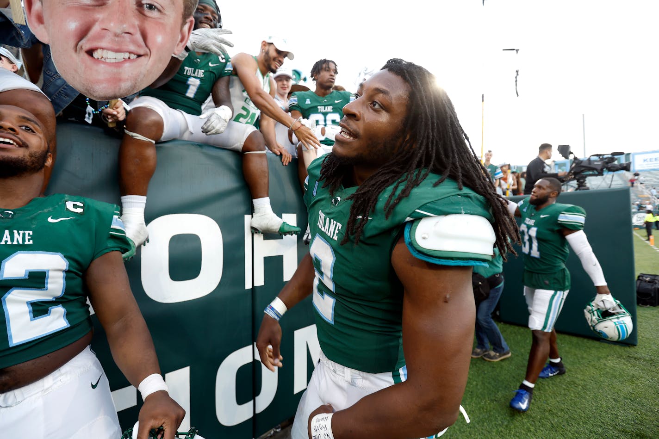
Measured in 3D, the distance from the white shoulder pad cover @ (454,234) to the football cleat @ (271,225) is 4 ft.
